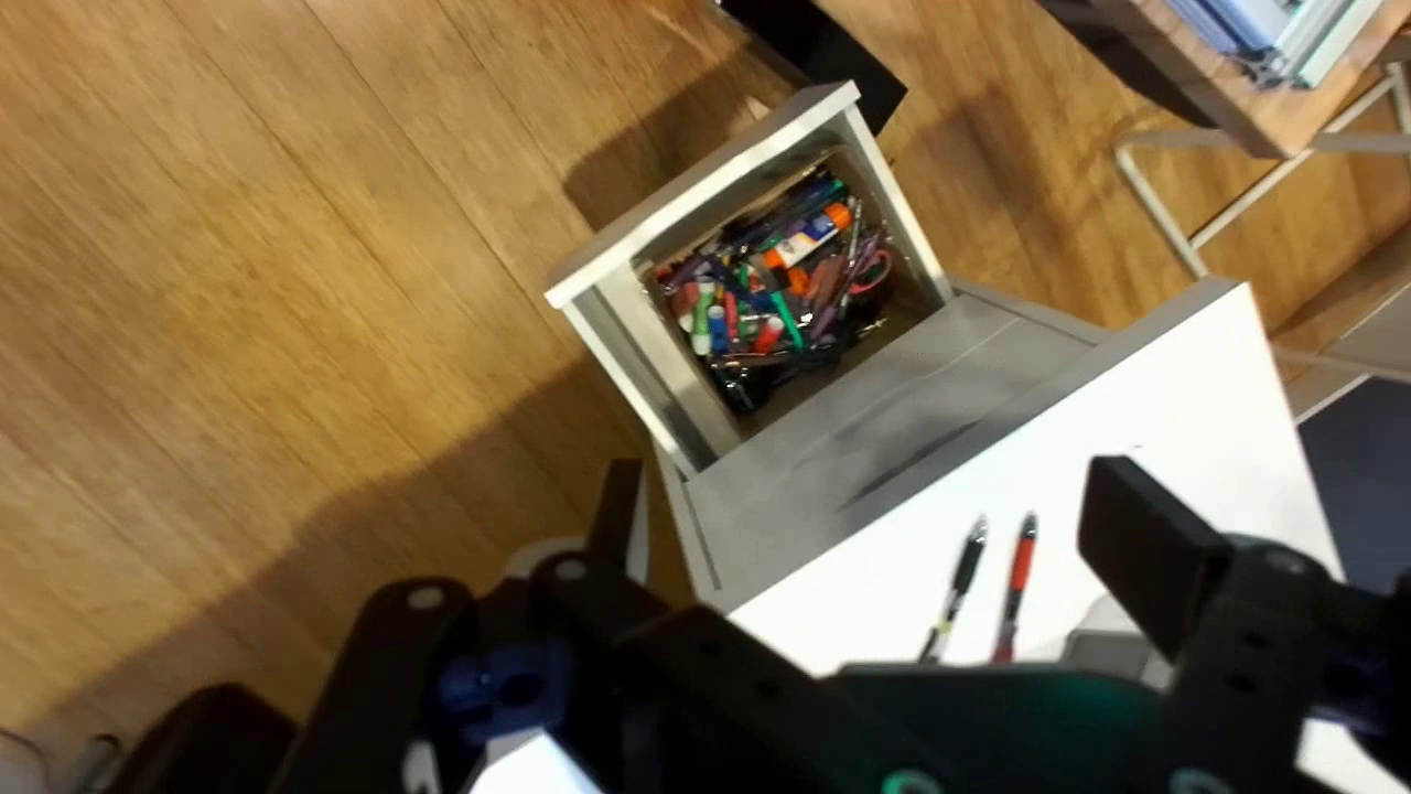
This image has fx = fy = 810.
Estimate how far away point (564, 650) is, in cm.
10.8
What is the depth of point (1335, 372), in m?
1.484
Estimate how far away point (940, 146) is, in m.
1.255
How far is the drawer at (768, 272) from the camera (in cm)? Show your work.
Physical span: about 32.8 cm
Opposite edges: (613, 380), (896, 185)
Span in the image = sqrt((896 - 613)^2 + (380 - 185)^2) = 344 px
Distance = focal length * physical span / span in the image = 810 * 32.8 / 344 = 77.2 cm
